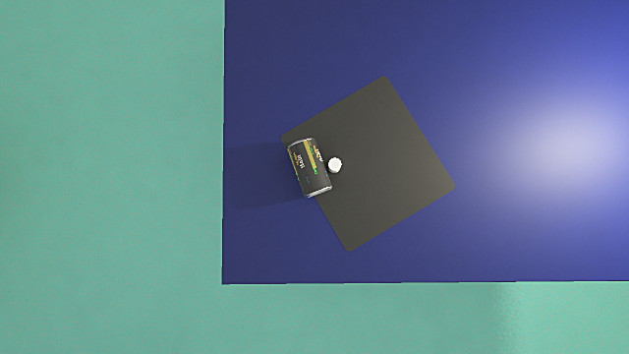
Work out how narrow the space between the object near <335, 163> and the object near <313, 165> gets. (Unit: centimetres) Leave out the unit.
0.7
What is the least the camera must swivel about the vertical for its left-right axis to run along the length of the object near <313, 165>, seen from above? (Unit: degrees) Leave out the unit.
70
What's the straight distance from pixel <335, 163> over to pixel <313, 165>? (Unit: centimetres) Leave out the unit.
5.2
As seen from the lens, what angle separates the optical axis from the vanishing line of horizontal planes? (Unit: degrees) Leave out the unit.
85
